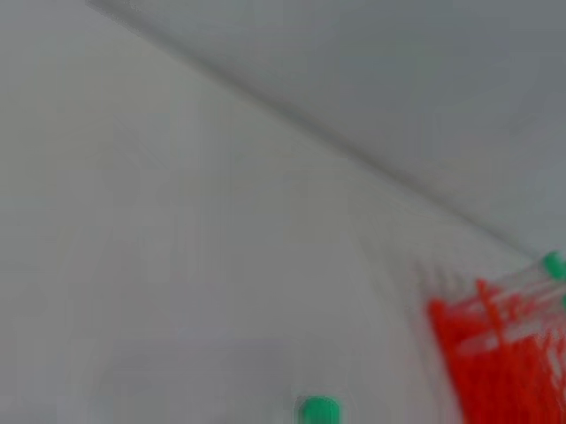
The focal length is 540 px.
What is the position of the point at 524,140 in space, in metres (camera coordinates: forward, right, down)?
(0.527, 0.240, -0.072)

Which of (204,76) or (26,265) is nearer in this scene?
(26,265)

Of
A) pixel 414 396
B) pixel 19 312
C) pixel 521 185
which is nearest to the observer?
pixel 19 312

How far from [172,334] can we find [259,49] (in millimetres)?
251

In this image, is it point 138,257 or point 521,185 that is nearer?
point 138,257

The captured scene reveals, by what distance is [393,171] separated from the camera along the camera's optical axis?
561 millimetres

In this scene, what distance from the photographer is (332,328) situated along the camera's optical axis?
392mm

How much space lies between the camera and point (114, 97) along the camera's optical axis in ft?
1.170

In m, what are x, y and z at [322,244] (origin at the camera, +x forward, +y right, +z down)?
(0.434, 0.036, 0.024)

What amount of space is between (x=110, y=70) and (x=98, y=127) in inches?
2.13

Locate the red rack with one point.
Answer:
[508,354]

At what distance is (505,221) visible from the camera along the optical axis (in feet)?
2.098

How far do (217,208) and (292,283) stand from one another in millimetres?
76

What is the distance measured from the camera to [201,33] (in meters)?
0.429

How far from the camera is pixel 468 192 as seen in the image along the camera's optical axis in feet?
1.948

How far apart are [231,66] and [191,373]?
0.264 metres

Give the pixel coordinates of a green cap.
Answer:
(318, 411)

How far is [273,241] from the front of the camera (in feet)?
1.289

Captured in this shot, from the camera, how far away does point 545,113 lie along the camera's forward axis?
0.498 meters
